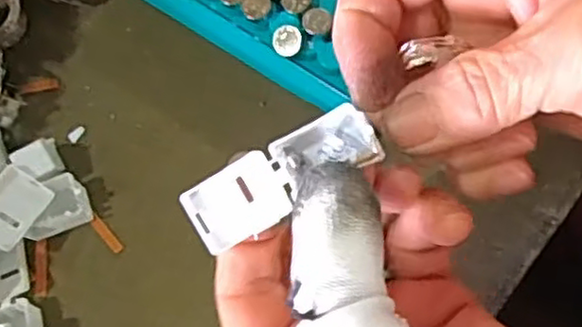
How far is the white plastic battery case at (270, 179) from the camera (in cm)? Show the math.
Opposite edges: (194, 228), (369, 122)
Real span ≈ 5.5 cm
Apparent span = √((369 - 194)² + (228 - 122)²) = 205 px
Focal length ≈ 690 px
Depth = focal length × real span / apparent span = 690 × 5.5 / 205 = 18.5 cm
